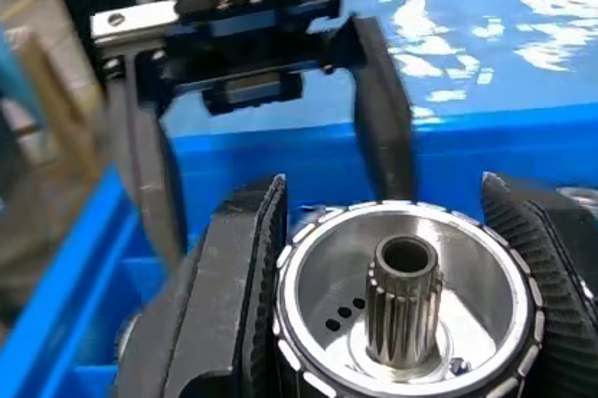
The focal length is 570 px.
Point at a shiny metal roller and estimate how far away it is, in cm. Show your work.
Position in the image: (404, 312)
Opposite edges: (275, 339), (541, 339)
Span in pixels = 541 - 275 = 266 px
Real span ~ 3.2 cm
Distance from the camera = focal length * real span / span in pixels = 570 * 3.2 / 266 = 6.9 cm
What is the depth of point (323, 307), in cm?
7.9
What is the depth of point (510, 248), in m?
0.077
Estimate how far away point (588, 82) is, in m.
0.386
